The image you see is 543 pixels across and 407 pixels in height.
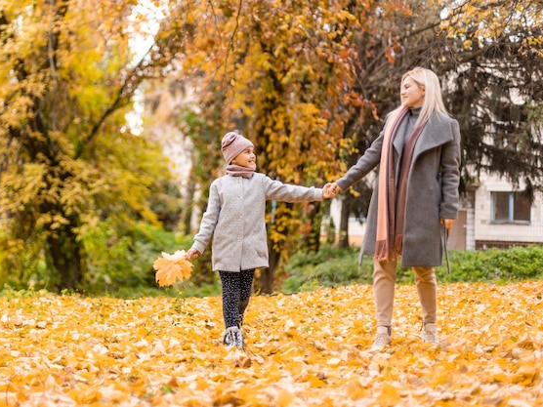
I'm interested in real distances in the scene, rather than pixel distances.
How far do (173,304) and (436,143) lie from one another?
360cm

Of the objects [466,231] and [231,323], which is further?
[466,231]

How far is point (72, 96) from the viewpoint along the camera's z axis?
14695mm

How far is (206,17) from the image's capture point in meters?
10.4

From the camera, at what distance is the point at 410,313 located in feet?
23.0

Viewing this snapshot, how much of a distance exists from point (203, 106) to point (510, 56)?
23.6 ft

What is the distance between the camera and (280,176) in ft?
39.3

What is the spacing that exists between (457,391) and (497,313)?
3.25 meters

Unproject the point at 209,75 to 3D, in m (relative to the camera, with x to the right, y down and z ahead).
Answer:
(-1.03, -2.13, 11.83)

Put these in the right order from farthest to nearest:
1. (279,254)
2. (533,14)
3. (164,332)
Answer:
(279,254), (533,14), (164,332)

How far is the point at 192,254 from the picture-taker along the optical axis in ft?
16.8

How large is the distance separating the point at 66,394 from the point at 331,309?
13.6ft

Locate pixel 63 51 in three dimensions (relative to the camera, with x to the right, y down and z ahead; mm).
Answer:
(-4002, -2938, 13673)

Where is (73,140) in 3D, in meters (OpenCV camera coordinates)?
(-4.26, -1.37, 15.26)

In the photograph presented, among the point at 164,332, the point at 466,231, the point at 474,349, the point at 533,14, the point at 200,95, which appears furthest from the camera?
the point at 466,231

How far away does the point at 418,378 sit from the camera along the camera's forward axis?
3790 millimetres

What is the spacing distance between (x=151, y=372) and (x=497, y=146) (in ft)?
38.6

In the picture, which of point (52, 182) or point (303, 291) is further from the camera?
point (52, 182)

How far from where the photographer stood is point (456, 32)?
945cm

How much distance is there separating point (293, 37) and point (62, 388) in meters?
7.43

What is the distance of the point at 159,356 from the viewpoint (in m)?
4.88

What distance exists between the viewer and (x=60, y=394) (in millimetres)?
3727

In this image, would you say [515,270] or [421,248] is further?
[515,270]
